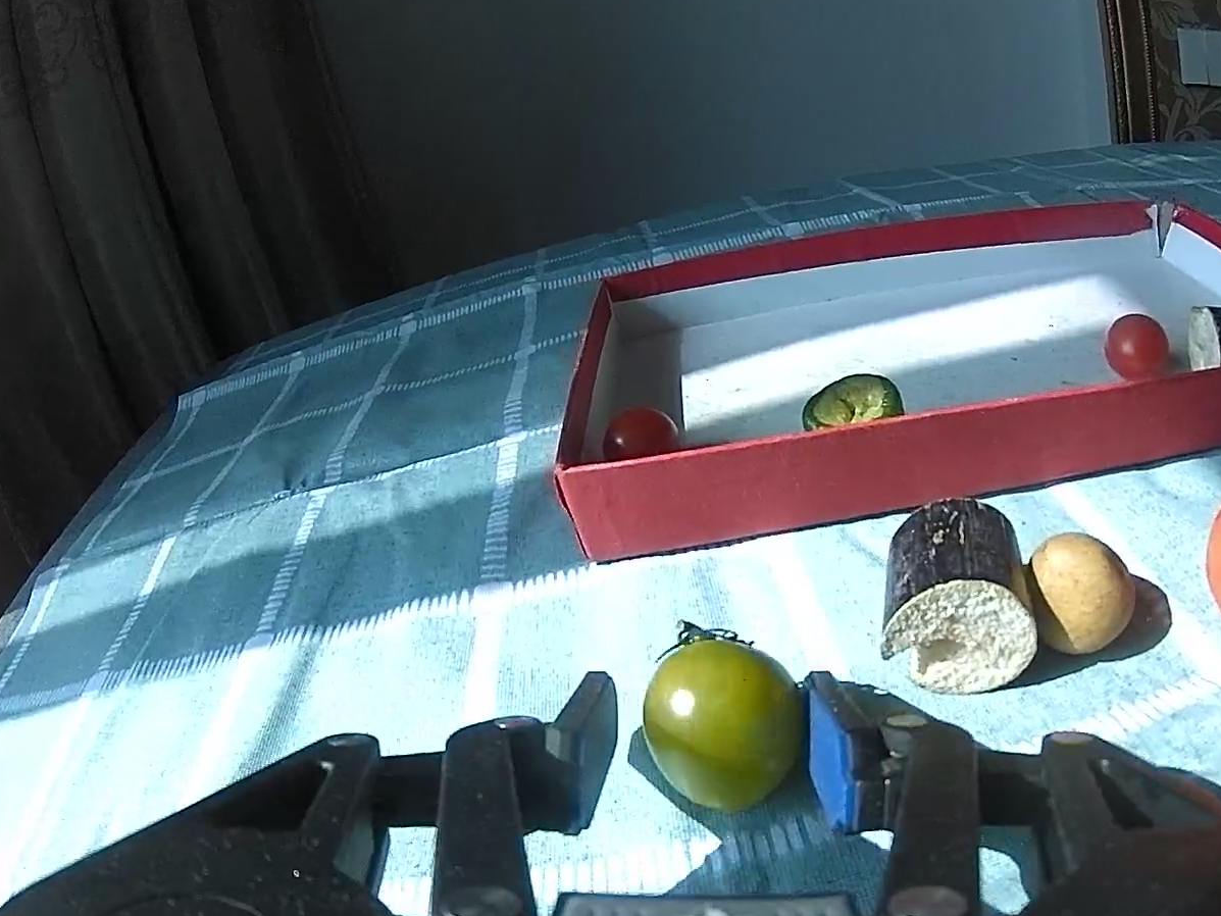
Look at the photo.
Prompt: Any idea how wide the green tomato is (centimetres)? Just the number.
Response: 3.3

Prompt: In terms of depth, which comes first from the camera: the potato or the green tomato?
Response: green tomato

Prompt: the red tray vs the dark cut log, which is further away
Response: red tray

